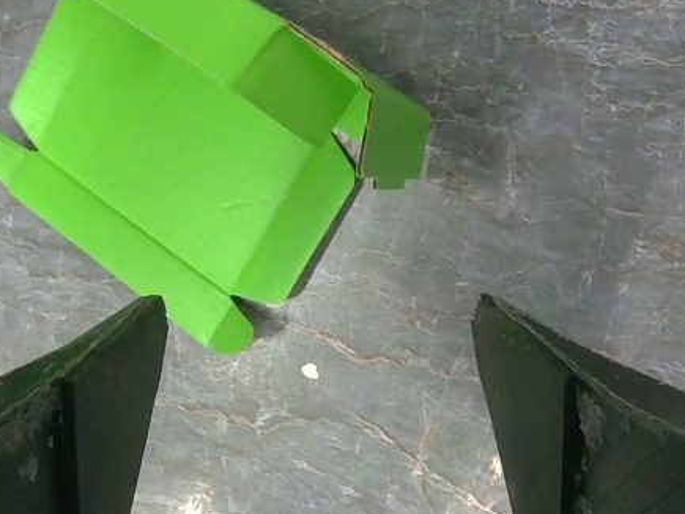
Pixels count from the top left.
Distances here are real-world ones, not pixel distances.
**Question:** For the log: distance between point (295,193) and point (290,475)? Tell me briefly.
**Answer:** ~4.7 in

**Question:** Point (624,103) vs the box at (174,156), which is nearer the lens? Answer in a sentence.
**Answer:** Point (624,103) is the nearer one.

**Question:** Verify: point (290,475) has smaller depth from the camera than point (528,218). (yes/no)
**Answer:** No

**Question:** What's the depth to point (295,193)? Answer in a sentence.
**Answer:** The camera is 9.2 in from point (295,193).

**Question:** Is point (107,415) set back farther from the camera than point (277,155)? (yes/no)
**Answer:** No

**Question:** distance camera point (359,11)
Tell me briefly.
**Answer:** Approximately 9.0 in.

**Question:** Estimate the true distance between point (528,218) and point (624,103). Tell me briefly.
**Answer:** About 1.9 in apart.

**Question:** If I drew a straight line from the box at (174,156) to point (359,11), how long would it be? Tell me briefly.
**Answer:** Close to 3.6 in.

